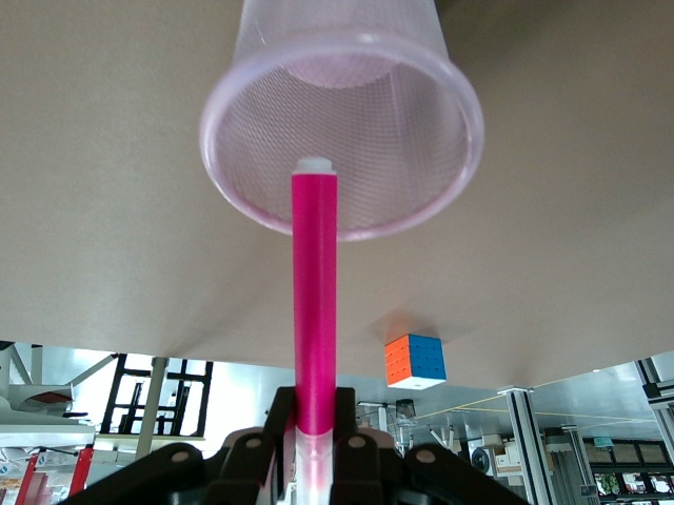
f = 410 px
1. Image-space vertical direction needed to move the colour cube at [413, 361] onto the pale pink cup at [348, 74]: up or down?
up
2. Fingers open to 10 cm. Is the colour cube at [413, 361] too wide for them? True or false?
false
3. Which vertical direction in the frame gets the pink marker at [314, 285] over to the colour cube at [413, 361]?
down
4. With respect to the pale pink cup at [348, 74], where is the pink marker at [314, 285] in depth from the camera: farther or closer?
closer
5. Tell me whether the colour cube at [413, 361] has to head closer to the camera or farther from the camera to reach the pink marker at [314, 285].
closer
